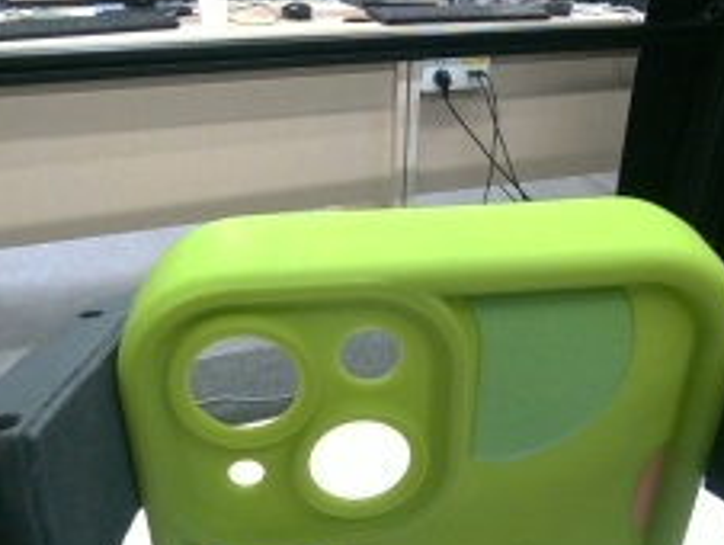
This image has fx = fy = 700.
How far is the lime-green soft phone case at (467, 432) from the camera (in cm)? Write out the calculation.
Real size ~ 7.4 cm
Edge pixels: (129, 432), (712, 432)
Size in the image = 712 - 129 = 583 px
Depth = focal length * real size / size in the image = 700 * 7.4 / 583 = 8.9 cm
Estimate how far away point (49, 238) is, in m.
1.532
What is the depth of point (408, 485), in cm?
8.9
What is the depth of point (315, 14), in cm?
163.3
